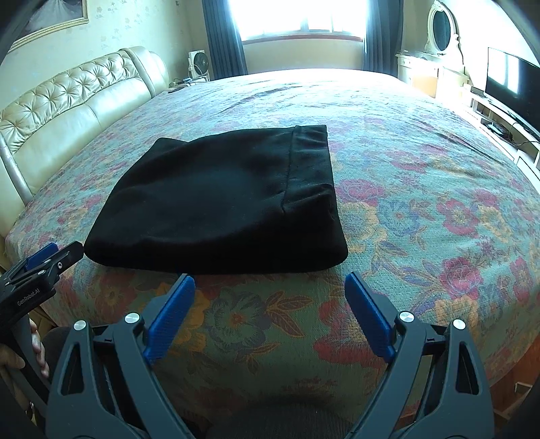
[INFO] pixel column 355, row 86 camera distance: 27.8 inches
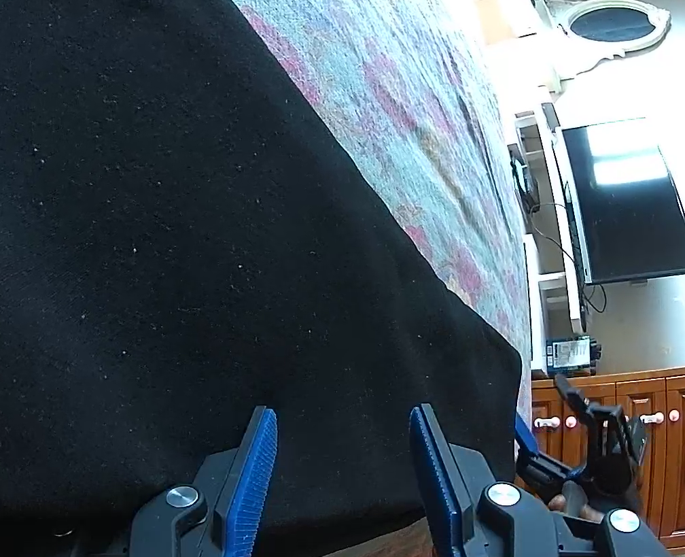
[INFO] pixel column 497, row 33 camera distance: 75.3 inches
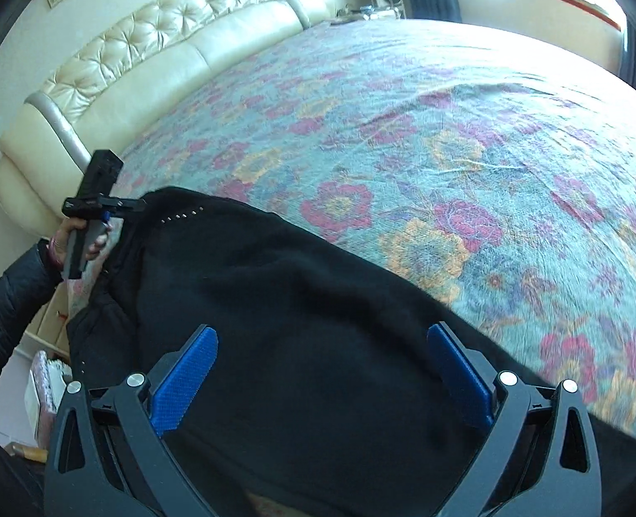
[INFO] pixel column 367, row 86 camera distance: 15.1 inches
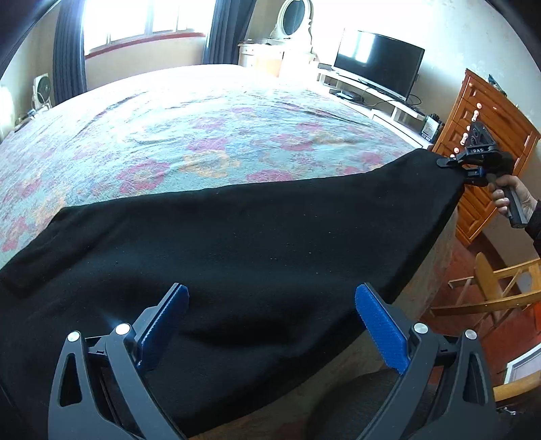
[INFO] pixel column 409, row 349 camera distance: 2.2 inches
